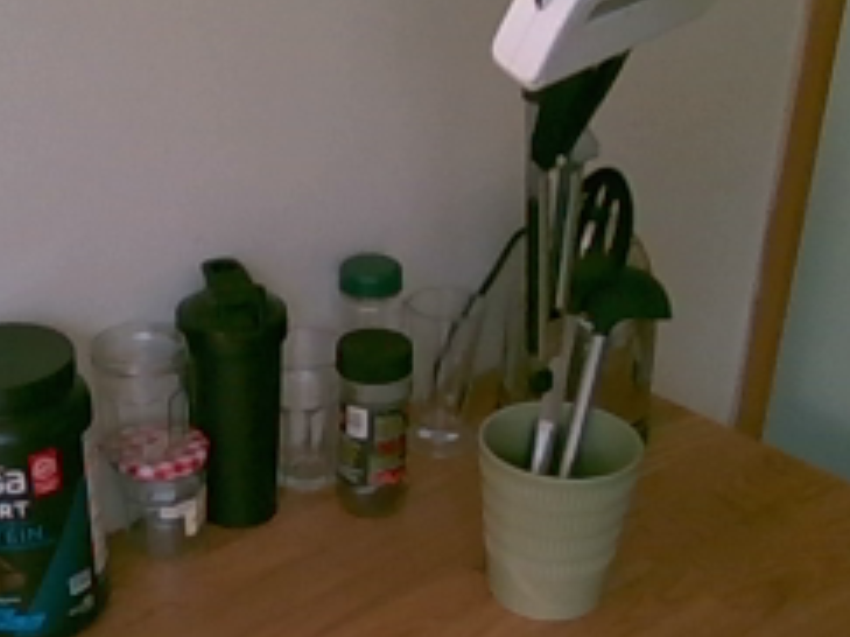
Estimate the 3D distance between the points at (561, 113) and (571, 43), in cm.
10.0
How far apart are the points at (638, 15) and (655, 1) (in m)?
0.015
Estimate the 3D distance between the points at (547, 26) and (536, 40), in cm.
1.0
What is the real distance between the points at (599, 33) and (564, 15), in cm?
5.2
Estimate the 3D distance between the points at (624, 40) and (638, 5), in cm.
2.5
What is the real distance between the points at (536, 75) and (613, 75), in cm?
11.4
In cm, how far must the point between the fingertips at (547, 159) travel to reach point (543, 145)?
1.7
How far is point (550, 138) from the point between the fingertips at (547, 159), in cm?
2.6
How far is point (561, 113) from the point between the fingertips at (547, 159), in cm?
4.7
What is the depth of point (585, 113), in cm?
88.8
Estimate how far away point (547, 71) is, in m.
0.788
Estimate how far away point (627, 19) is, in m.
0.812
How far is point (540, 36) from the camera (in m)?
0.769
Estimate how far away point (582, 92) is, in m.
0.861
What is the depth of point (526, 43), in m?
0.776
